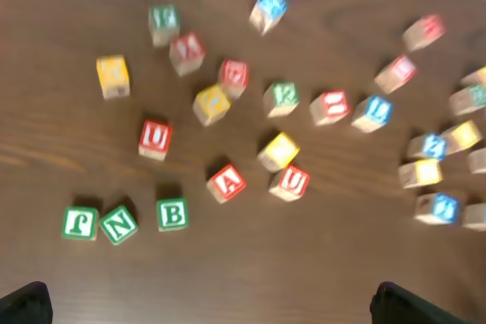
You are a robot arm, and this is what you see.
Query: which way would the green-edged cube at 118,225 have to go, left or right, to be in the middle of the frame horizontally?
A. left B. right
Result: B.
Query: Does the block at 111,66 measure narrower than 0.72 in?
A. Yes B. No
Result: B.
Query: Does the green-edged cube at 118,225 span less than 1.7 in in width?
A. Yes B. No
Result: A.
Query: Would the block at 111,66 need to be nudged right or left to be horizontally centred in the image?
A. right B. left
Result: A.
